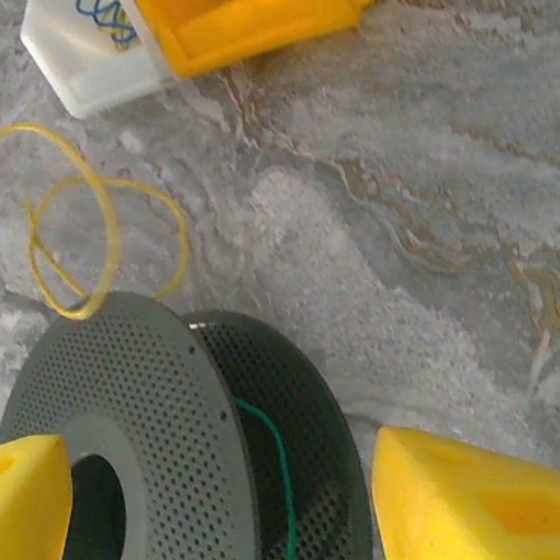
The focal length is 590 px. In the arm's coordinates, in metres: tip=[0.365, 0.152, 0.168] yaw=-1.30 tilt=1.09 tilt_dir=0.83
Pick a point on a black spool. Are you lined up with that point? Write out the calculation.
Black spool: at (183, 418)
Where the gripper would land if lowered vertically: (554, 468)
Error right in the image ~ -0.102 m
Error up in the image ~ 0.021 m
Image right, in the arm's axes = (cos(yaw), sin(yaw)) = (cos(-1.30), sin(-1.30)) = (0.267, -0.964)
Image up, in the arm's axes = (-sin(yaw), cos(yaw)) = (0.964, 0.267)
Move = error right * image right + error up * image up = -0.102 * (0.267, -0.964) + 0.021 * (0.964, 0.267) = (-0.007, 0.104) m
Target = tip + move = (0.365, 0.152) + (-0.007, 0.104) = (0.358, 0.256) m
Distance to move = sqrt((-0.007)**2 + 0.104**2) = 0.104 m
Lined up (within 0.02 m)? 0.104 >= 0.02, so no
